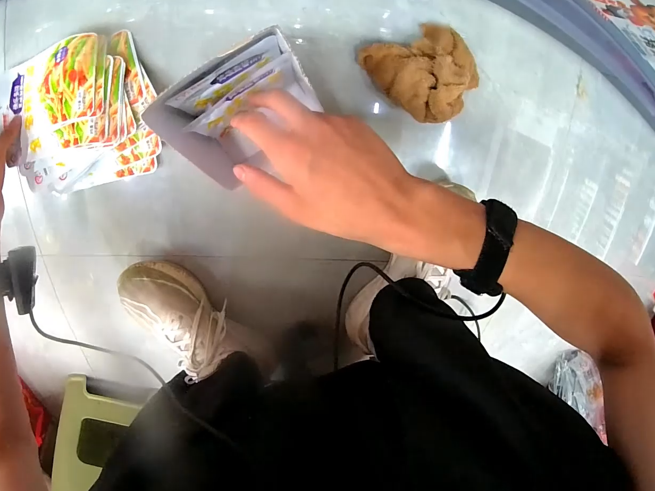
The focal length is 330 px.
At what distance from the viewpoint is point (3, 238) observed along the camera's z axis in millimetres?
326

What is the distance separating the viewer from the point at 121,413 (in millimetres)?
463

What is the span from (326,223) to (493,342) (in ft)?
2.025

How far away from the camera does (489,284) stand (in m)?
0.208

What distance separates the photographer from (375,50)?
0.942ft

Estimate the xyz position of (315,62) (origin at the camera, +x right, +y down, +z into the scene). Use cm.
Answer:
(-0.7, -19.2, 30.5)

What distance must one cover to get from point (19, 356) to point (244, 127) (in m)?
0.729

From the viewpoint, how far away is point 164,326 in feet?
1.237

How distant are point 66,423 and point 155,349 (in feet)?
0.905

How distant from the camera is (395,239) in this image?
21.4 centimetres

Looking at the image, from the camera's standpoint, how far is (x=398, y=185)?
0.215 m

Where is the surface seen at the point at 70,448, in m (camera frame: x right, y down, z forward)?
(-0.469, 0.373, 0.375)

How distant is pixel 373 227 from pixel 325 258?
0.234m

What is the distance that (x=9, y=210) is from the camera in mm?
306

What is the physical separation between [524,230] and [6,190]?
1.958 ft

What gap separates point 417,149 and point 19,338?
0.802 metres

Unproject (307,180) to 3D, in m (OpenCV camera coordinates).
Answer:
(-0.012, -0.041, 0.205)

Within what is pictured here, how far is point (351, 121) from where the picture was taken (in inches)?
8.39
